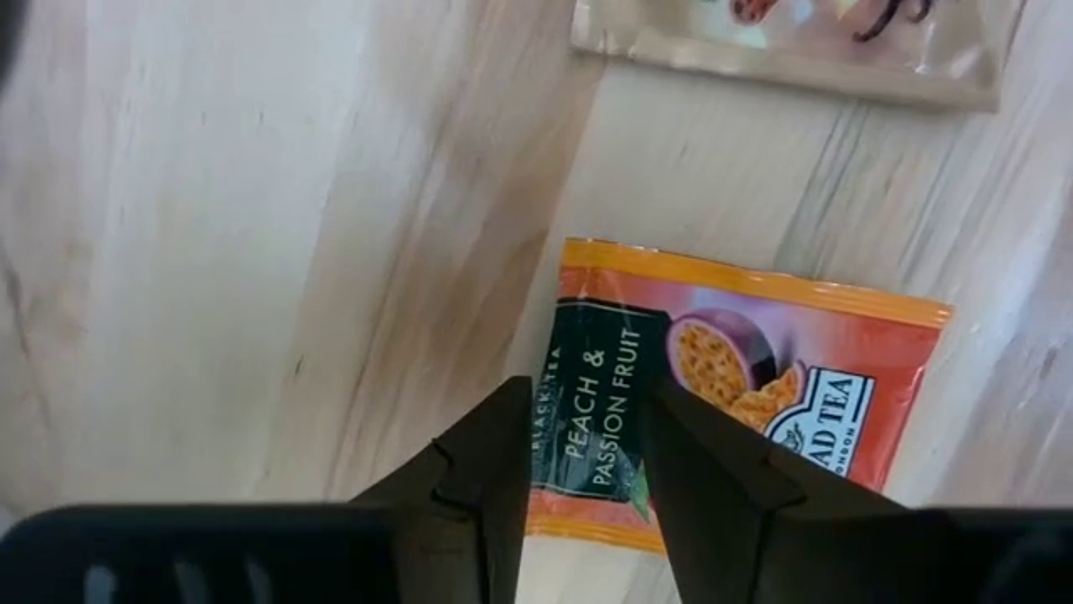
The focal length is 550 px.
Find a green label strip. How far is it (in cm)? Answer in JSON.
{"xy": [590, 411], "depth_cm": 10.4}
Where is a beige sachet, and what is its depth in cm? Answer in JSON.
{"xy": [788, 34], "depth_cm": 9.1}
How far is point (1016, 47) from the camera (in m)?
0.094
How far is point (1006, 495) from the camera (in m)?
0.114
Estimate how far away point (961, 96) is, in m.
0.094
